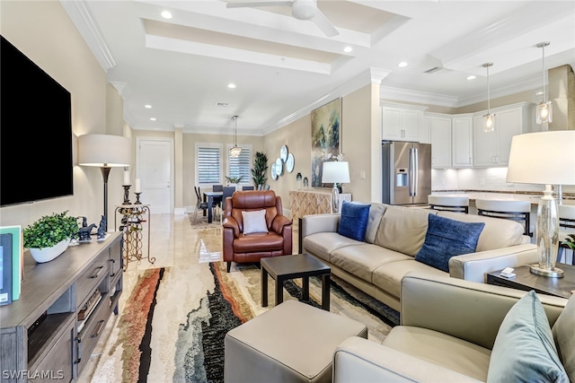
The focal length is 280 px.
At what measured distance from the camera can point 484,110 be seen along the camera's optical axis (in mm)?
5422

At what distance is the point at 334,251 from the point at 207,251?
2.30 metres

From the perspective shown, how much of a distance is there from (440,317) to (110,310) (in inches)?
85.2

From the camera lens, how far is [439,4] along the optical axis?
2.77m

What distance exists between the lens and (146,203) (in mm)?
8898

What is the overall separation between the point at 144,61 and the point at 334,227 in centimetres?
356

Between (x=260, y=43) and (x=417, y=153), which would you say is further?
(x=417, y=153)

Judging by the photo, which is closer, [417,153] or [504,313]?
[504,313]

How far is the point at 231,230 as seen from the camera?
11.1ft

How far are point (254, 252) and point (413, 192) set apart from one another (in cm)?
306

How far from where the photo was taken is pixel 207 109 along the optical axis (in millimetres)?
7066

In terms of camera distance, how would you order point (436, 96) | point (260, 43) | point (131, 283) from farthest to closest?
1. point (436, 96)
2. point (260, 43)
3. point (131, 283)

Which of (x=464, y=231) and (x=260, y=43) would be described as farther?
(x=260, y=43)

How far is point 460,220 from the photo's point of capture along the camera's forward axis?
2.35 metres

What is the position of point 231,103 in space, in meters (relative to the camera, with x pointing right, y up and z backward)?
(-1.29, 2.02, -6.46)

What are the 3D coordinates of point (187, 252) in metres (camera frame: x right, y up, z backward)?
(-1.53, -0.93, -4.30)

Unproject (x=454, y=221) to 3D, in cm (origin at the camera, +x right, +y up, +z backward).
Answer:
(134, -25, -226)

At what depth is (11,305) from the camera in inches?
41.7

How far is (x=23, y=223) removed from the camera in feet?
6.06

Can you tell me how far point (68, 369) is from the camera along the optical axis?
1.37 metres

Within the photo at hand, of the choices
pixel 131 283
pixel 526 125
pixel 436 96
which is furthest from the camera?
pixel 436 96

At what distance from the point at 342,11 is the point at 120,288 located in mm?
3626

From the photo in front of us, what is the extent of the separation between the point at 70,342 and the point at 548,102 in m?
5.18
